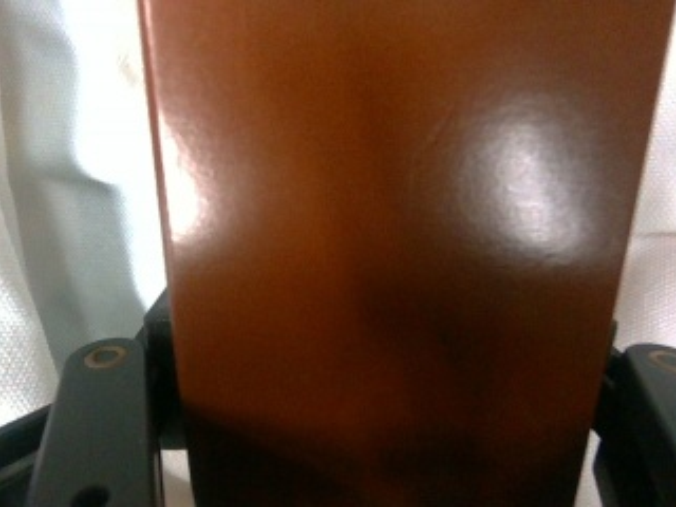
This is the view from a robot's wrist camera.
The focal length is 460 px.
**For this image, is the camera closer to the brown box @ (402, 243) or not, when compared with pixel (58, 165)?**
Yes.

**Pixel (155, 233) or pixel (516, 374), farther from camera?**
pixel (155, 233)

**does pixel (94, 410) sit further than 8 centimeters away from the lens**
No.

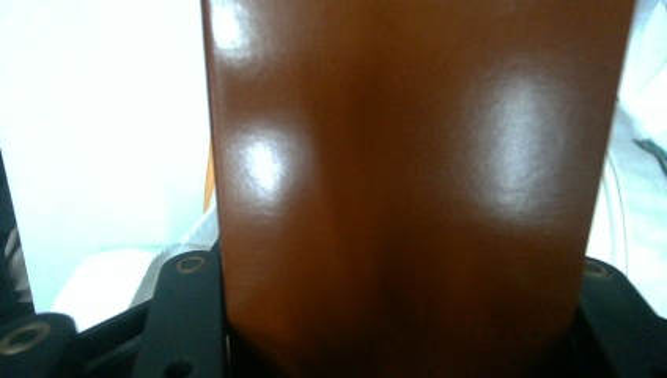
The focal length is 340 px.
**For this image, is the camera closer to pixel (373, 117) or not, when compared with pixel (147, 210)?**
Yes.

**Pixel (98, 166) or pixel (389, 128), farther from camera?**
pixel (98, 166)

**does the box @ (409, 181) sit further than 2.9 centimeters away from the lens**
Yes.

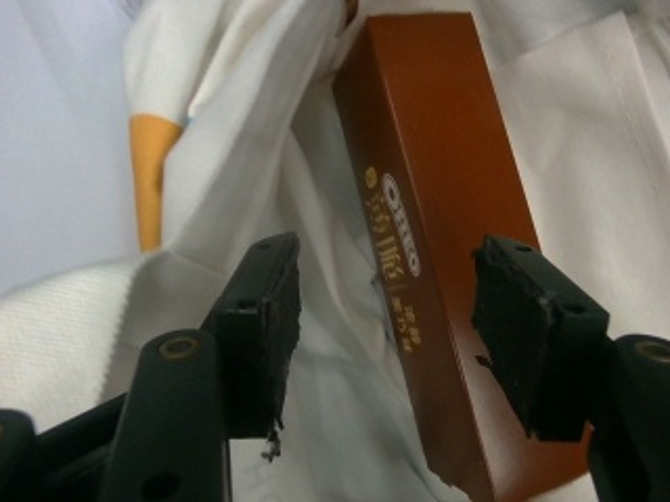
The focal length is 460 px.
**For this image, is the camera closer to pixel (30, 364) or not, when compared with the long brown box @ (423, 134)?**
Yes.

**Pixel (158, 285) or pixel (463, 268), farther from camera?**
pixel (463, 268)

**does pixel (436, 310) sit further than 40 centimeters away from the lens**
No.

